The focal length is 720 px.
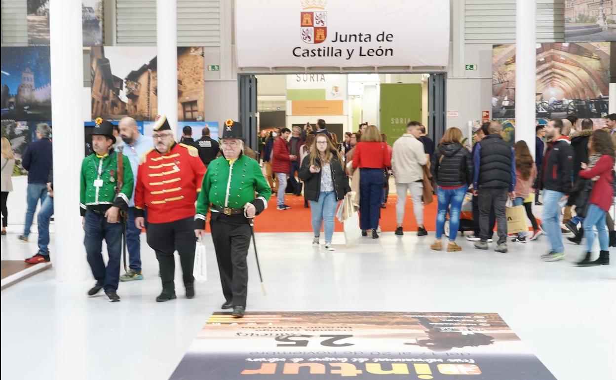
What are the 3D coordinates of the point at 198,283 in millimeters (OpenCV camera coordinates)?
(-1041, 882, 6797)

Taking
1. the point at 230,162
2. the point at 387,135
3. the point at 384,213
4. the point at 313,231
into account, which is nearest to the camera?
the point at 230,162

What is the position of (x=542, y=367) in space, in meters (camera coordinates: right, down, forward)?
(1.32, 1.00, 4.04)

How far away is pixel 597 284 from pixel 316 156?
3.50m

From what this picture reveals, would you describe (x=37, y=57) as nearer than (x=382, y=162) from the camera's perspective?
No

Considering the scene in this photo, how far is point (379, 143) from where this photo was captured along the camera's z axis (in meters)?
9.64

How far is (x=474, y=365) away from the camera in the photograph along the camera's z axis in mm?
4082

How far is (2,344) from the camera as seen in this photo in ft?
15.4

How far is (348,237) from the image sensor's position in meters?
8.88

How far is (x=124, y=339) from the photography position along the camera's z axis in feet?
15.5

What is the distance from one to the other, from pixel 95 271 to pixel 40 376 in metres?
2.22

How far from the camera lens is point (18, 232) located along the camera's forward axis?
412 inches

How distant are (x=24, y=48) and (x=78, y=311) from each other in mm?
11891

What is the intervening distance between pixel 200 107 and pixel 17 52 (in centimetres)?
423

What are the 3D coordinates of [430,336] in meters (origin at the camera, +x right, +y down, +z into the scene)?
(0.80, 0.96, 4.70)

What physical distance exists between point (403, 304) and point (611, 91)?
35.6ft

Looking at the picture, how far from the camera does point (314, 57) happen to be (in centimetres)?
1559

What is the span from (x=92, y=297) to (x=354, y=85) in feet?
64.2

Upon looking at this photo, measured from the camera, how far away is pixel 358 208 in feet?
29.7

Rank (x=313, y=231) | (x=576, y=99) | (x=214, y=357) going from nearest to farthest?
(x=214, y=357) → (x=313, y=231) → (x=576, y=99)

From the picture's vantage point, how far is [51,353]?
4402 mm

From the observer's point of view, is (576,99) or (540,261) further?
(576,99)

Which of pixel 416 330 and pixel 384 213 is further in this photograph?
pixel 384 213
